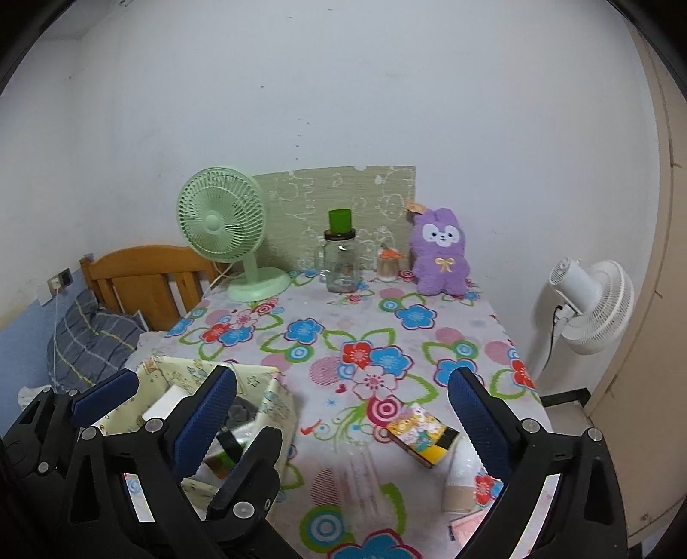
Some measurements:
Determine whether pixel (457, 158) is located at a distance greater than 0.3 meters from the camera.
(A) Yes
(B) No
A
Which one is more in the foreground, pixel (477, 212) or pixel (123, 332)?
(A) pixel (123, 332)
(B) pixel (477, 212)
B
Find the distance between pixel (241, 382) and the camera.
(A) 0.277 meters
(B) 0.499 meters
A
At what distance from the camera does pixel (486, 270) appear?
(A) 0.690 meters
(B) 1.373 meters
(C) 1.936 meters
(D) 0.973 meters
A
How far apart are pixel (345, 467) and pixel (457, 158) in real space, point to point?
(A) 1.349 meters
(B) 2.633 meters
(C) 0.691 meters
C
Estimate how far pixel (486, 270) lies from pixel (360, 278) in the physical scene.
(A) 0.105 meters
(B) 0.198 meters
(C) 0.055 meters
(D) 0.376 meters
D
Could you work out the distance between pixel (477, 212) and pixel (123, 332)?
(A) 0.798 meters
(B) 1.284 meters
B
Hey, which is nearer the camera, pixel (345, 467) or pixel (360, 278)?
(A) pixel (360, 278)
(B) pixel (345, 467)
B
